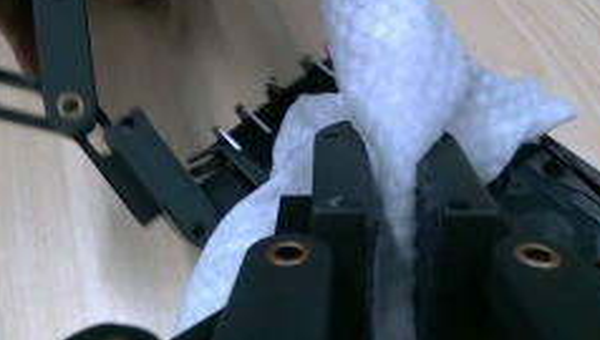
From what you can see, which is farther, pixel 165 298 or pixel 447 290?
pixel 165 298

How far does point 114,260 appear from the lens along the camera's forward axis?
0.150 m

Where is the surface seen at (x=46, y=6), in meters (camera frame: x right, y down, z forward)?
(-0.051, -0.033, 0.110)

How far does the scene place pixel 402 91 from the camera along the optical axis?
0.086 meters

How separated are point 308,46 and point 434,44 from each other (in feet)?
0.355

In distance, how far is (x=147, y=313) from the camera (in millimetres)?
142

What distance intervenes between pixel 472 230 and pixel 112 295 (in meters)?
0.105

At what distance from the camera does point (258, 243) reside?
0.238ft

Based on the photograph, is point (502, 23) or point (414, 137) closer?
point (414, 137)

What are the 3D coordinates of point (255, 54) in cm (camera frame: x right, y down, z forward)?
(-1.5, -4.1, 18.9)

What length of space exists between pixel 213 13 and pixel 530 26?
115mm

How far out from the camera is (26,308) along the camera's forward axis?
0.475 feet

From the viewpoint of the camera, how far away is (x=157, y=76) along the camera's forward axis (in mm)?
185

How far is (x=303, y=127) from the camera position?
104mm

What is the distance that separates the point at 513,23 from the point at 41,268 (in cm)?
16.9

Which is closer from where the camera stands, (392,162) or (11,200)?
(392,162)

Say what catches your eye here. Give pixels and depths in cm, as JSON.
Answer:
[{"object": "wipe", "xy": [397, 89], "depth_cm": 8.6}]

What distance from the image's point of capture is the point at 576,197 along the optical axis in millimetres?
99
